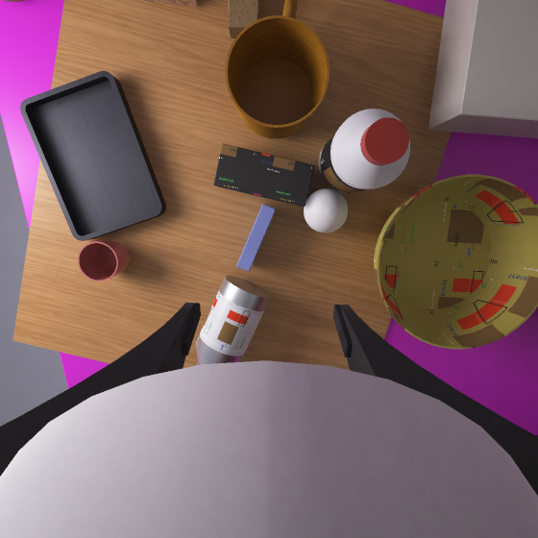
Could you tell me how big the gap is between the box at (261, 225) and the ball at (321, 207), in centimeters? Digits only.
2.7
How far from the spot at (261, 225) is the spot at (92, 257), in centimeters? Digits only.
17.9
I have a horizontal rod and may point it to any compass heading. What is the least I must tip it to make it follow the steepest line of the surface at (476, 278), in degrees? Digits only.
1
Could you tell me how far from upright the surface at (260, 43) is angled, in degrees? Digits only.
3
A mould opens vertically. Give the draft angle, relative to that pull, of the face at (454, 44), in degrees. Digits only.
0
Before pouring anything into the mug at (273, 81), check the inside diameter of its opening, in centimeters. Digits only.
7.9
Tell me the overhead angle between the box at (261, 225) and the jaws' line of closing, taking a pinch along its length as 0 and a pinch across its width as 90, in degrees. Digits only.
67
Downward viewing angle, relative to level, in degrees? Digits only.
81
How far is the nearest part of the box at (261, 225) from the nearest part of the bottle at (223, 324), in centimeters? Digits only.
1.5
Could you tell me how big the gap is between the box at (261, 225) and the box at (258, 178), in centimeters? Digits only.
0.6
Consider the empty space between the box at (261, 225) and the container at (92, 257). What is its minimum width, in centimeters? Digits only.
11.3
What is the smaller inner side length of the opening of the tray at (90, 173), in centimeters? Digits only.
8.6
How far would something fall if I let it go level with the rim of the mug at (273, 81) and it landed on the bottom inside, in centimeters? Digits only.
7.0
